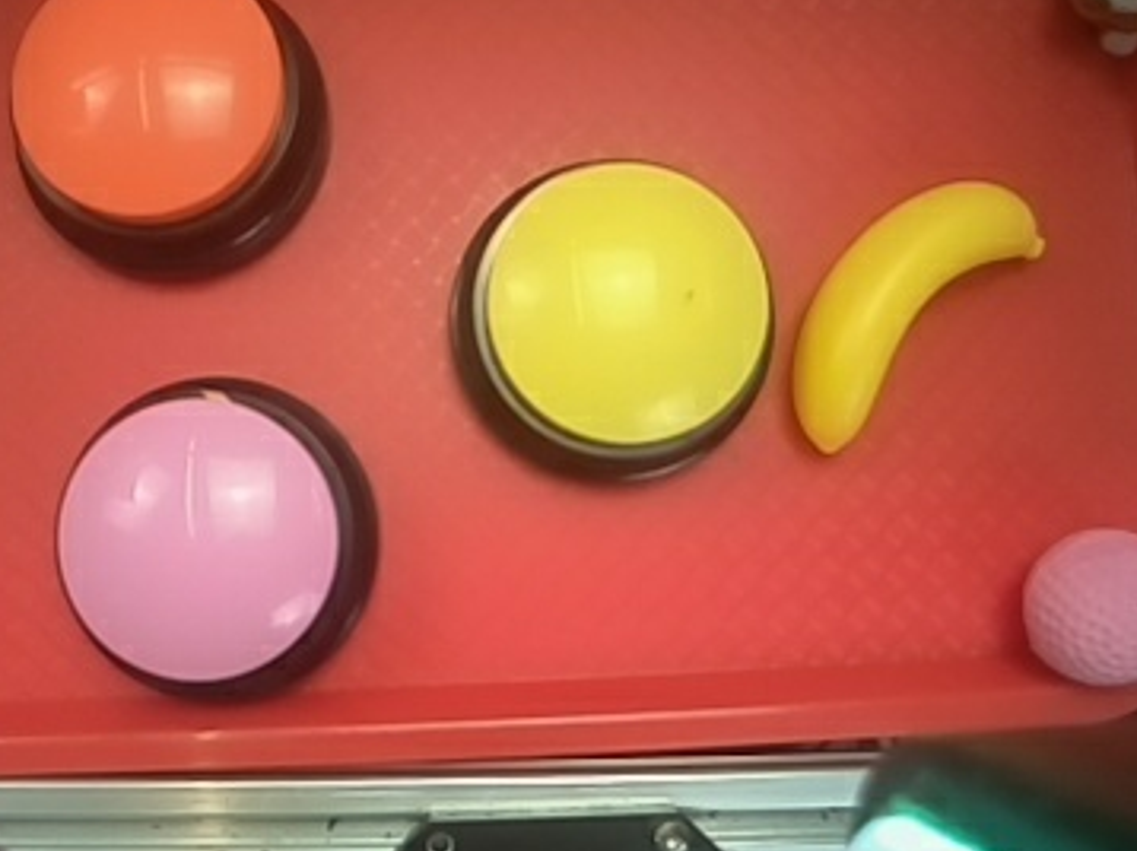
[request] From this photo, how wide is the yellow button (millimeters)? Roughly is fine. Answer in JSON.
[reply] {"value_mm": 74}
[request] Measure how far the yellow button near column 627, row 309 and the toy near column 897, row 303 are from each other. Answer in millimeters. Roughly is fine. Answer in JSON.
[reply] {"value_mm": 76}
